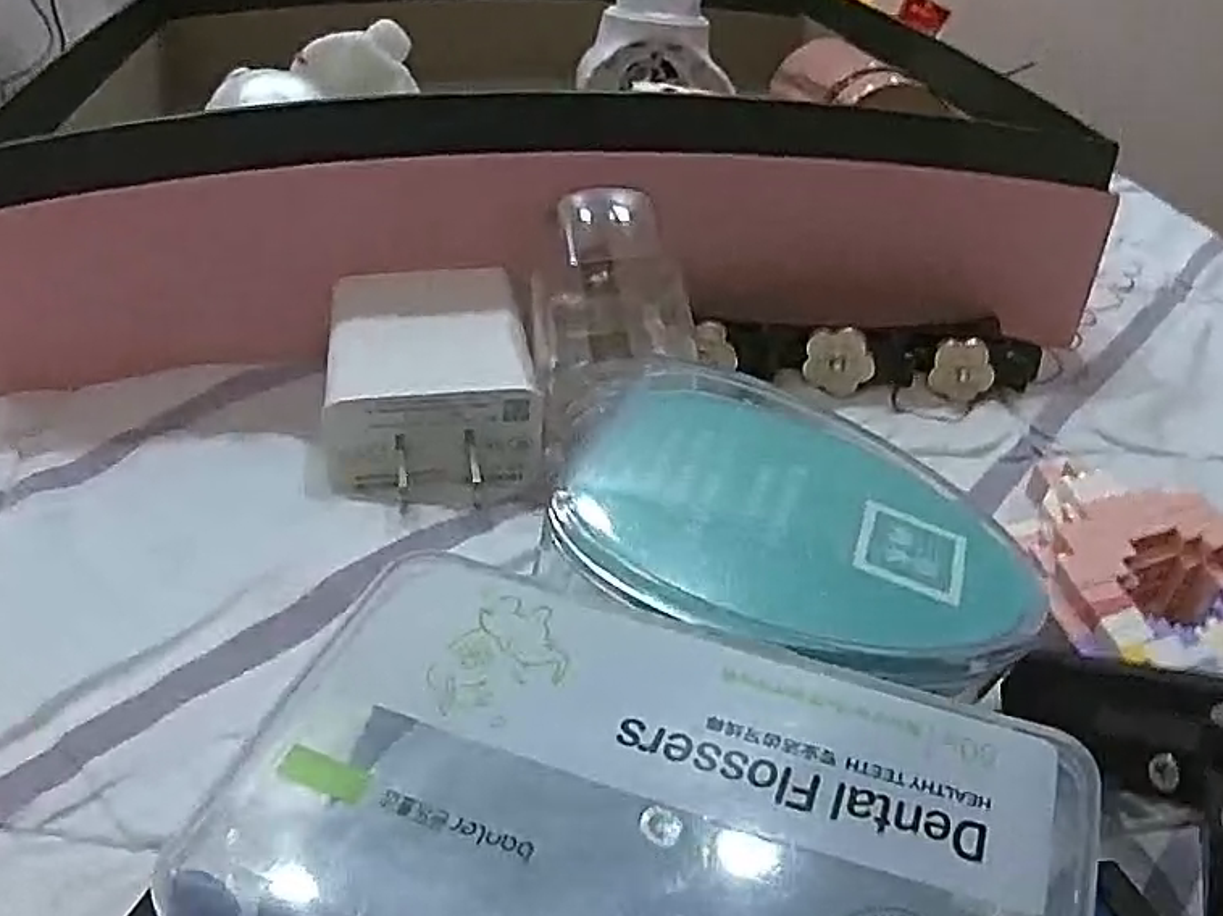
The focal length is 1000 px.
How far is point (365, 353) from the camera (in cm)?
17.8
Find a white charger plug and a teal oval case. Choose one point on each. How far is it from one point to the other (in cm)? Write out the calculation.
White charger plug: at (431, 402), depth ≈ 17.1 cm
Teal oval case: at (786, 547), depth ≈ 13.1 cm
Difference across the image ≈ 6.2 cm
Depth difference = 17.1 - 13.1 = 4.0 cm
Distance = sqrt(difference across the image^2 + depth difference^2) = sqrt(6.2^2 + 4.0^2) = 7.4 cm
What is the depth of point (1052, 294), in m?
0.240
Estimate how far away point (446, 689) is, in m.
0.103
